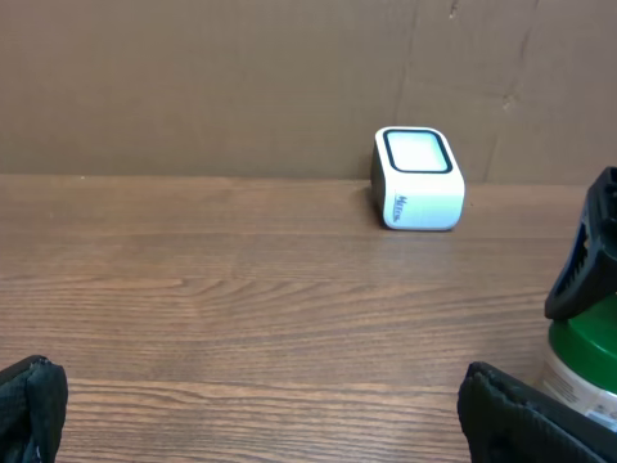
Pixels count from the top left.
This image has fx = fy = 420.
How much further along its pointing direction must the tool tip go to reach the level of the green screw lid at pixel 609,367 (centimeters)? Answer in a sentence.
The axial distance from the jaws to the green screw lid at pixel 609,367 is 8.8cm.
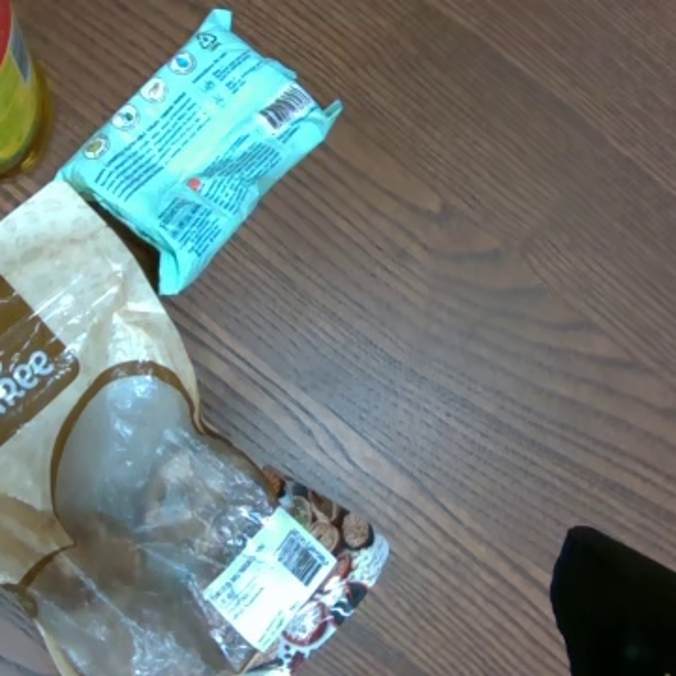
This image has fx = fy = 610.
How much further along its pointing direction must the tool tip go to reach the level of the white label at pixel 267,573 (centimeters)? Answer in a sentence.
The axial distance from the jaws to the white label at pixel 267,573 is 11.4cm.
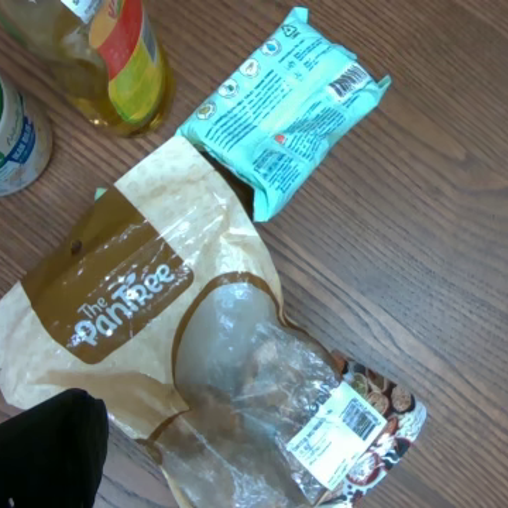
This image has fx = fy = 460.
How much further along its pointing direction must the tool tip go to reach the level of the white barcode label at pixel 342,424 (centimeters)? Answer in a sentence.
The axial distance from the jaws to the white barcode label at pixel 342,424 is 11.6cm.
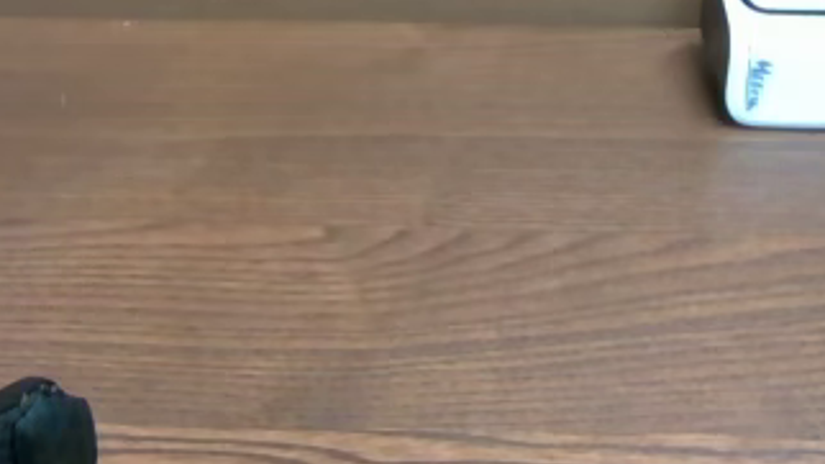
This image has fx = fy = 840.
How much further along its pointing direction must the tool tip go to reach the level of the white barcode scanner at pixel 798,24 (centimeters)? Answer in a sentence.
The axial distance from the jaws to the white barcode scanner at pixel 798,24 is 38.3cm.
